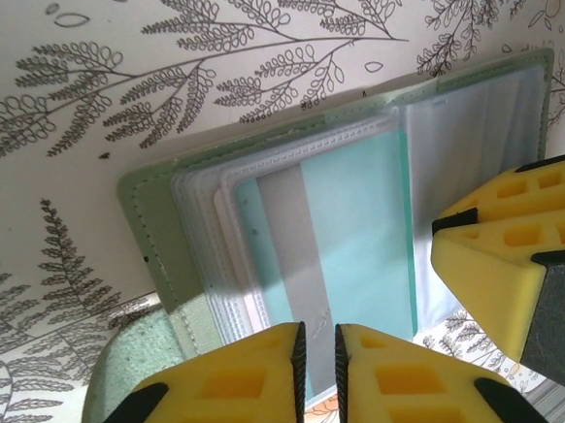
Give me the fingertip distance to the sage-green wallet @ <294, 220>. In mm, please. approximately 34 millimeters
